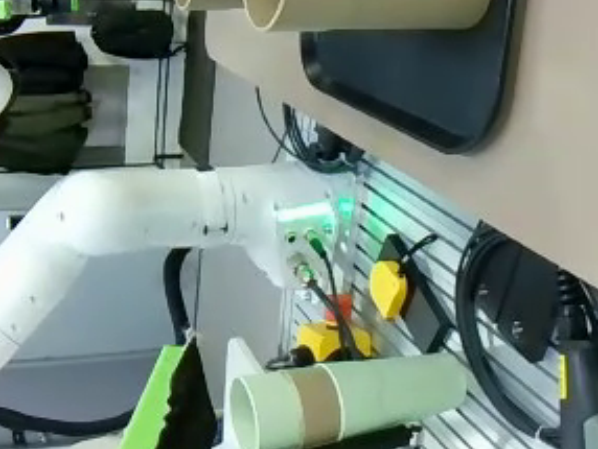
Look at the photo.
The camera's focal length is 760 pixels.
Distance of point 197,222 from the lens in centimeters? Number only. 99.9
I need to know: is point 557,287 nearer the camera than point 377,351 is? Yes
What is the depth value of point 126,310 in centimeters? Number only. 457.2
How far away from the viewer does point 354,239 sit in centimeters? Number only. 102.9
At what distance from the camera does point 486,404 appear in centimeters? Number only. 78.6
Roughly how far is point 126,310 from point 354,239 in the actual scene in centimeters? Number only. 375.8
